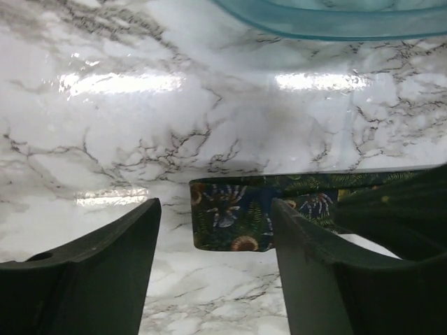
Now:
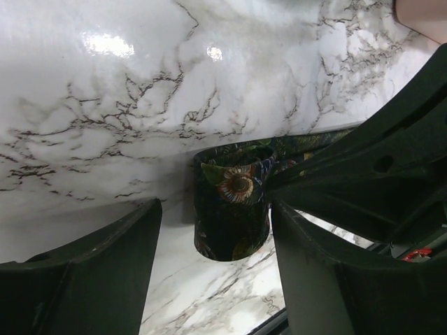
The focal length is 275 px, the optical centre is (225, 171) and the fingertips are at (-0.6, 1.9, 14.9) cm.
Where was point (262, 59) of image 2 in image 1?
[282, 115]
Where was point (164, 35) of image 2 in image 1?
[195, 108]
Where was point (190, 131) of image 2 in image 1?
[216, 167]
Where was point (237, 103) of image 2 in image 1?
[257, 149]
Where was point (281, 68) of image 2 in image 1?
[304, 121]
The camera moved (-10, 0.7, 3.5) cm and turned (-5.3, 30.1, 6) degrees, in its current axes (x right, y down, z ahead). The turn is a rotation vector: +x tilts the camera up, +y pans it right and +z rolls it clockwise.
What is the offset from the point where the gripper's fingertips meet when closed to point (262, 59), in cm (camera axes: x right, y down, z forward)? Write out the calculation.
Same point in image 1: (282, 115)
Lens distortion: small
With the camera's turn undone = (282, 115) rotated by (5.3, -30.1, -6) degrees = (125, 87)
Disparity in x = 125 - 262 = -137 px
Pixels from centre = 125 - 225 = -100 px
Depth = (focal length * move right - pixels from centre * move ahead) / disparity = (275 * (-10) - (-100) * 3.5) / (-137) = (-2750 - (-350)) / (-137) = -2400 / (-137) = 17.5 cm
Right of the camera = (x - centre x) * depth / focal length = (262 - 225) * 17.5 / 275 = 2.4 cm
Down from the camera = (y - centre y) * depth / focal length = (59 - 171) * 17.5 / 275 = -7.1 cm
From the fingertips = (right, down, depth) - fingertips = (2.4, -7.1, 17.5) - (-0.6, 1.9, 14.9) = (3.0, -9.0, 2.6) cm
If I closed now, would that point be between the fingertips? no
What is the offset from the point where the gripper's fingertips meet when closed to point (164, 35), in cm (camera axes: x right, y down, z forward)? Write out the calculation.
Same point in image 1: (195, 108)
Lens distortion: small
With the camera's turn undone = (195, 108) rotated by (5.3, -30.1, -6) degrees = (8, 74)
Disparity in x = 8 - 164 = -156 px
Pixels from centre = 8 - 225 = -217 px
Depth = (focal length * move right - pixels from centre * move ahead) / disparity = (275 * (-10) - (-217) * 3.5) / (-156) = (-2750 - (-759.5)) / (-156) = -1990.5 / (-156) = 12.8 cm
Right of the camera = (x - centre x) * depth / focal length = (164 - 225) * 12.8 / 275 = -2.8 cm
Down from the camera = (y - centre y) * depth / focal length = (35 - 171) * 12.8 / 275 = -6.3 cm
From the fingertips = (right, down, depth) - fingertips = (-2.8, -6.3, 12.8) - (-0.6, 1.9, 14.9) = (-2.2, -8.2, -2.1) cm
If I closed now, would that point be between the fingertips? no
